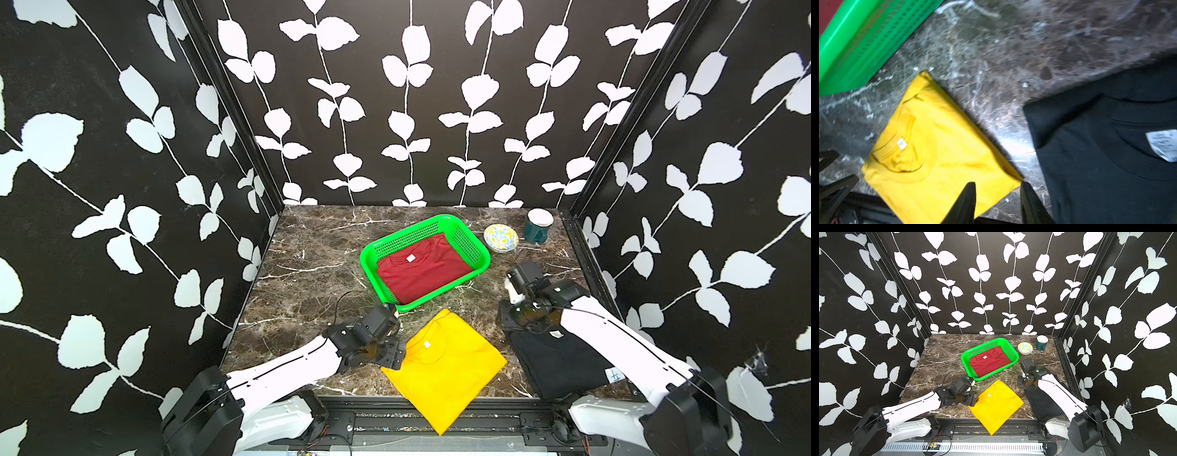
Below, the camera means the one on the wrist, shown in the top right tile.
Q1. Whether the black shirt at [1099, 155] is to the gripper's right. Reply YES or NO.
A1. YES

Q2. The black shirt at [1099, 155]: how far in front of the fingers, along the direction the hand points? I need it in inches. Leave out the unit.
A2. 2.3

